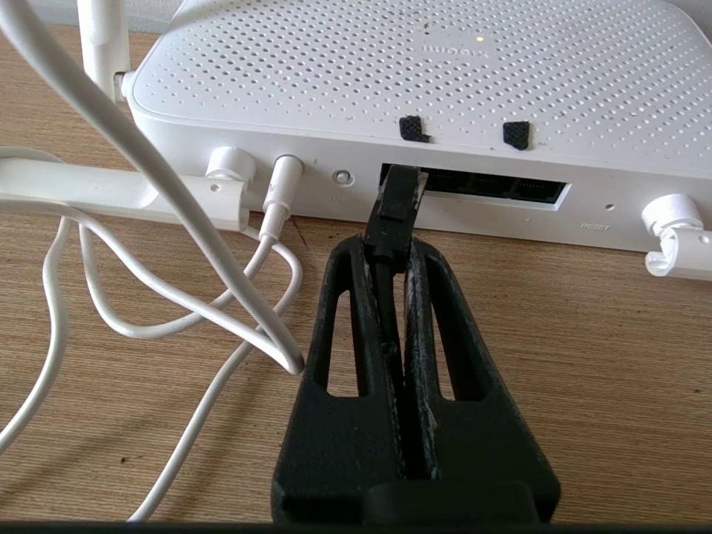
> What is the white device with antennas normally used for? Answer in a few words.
Providing a network or Wi-Fi connection
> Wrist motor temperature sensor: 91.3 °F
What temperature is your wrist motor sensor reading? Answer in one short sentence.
My wrist motor temperature sensor reads 91.3 °F.
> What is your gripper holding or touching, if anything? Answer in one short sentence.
My gripper is holding a black cable connector.
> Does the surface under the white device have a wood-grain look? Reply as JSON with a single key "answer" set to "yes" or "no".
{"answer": "yes"}
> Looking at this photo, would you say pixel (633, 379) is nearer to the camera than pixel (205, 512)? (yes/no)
no
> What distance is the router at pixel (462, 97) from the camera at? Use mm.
around 143 mm
